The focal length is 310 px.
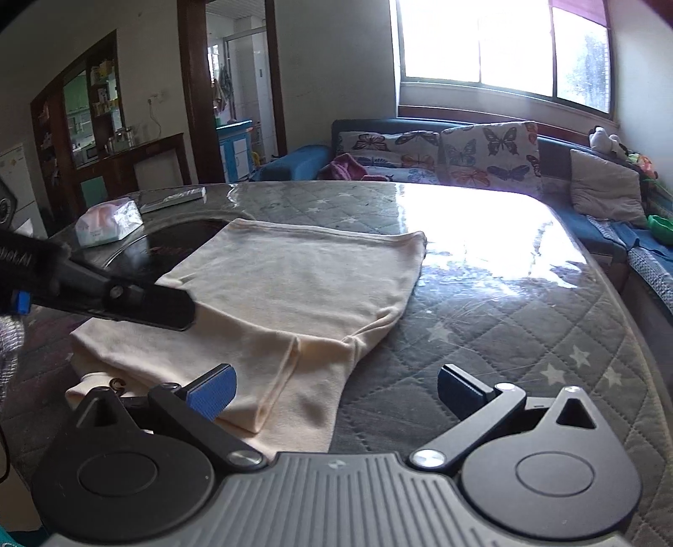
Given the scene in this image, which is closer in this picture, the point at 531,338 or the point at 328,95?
the point at 531,338

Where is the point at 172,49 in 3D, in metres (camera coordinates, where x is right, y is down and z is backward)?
(-1.325, -1.964, -1.702)

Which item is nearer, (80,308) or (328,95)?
(80,308)

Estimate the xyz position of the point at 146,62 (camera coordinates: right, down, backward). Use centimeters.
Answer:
(-164.2, -199.0, -178.1)

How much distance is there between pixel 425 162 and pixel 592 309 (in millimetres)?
1596

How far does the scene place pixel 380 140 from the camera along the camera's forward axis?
1655 mm

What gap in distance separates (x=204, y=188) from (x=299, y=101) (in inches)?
62.43

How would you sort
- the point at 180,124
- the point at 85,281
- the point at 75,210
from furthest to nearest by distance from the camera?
1. the point at 75,210
2. the point at 180,124
3. the point at 85,281

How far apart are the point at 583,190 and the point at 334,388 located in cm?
203.1

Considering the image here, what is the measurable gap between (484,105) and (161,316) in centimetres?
271.7

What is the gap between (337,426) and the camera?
0.591 feet

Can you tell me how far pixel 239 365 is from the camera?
21.2cm

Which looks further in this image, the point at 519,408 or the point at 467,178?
the point at 467,178

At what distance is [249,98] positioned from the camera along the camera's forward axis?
11.993ft

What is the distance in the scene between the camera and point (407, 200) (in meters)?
0.507

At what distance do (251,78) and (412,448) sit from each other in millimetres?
4658

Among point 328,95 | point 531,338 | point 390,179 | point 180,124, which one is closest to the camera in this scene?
point 531,338

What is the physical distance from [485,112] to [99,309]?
2.641 meters

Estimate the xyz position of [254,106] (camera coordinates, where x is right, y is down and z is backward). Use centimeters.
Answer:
(-113.8, -259.1, -372.9)

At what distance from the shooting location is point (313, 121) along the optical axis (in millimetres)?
1888

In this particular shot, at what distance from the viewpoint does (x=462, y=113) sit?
185.5 cm

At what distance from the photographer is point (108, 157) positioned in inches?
64.23

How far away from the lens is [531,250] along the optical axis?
347 millimetres
